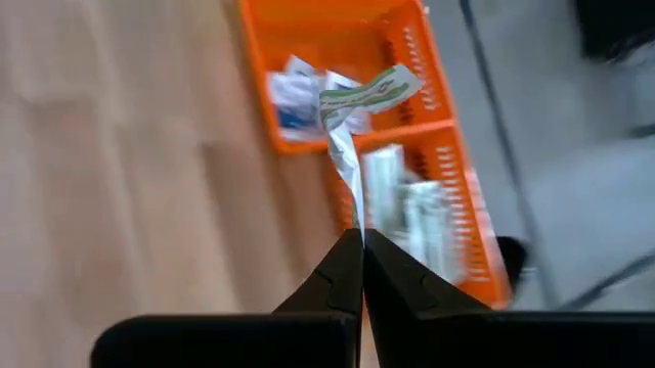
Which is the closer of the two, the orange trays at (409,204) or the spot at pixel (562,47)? the orange trays at (409,204)
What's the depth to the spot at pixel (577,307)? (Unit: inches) about 66.3 inches
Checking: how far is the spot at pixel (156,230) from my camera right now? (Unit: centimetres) about 21.6 centimetres
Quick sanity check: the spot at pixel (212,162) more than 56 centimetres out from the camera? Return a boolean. false
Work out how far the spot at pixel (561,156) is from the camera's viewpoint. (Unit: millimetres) about 1834 millimetres
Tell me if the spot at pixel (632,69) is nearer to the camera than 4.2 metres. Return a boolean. true
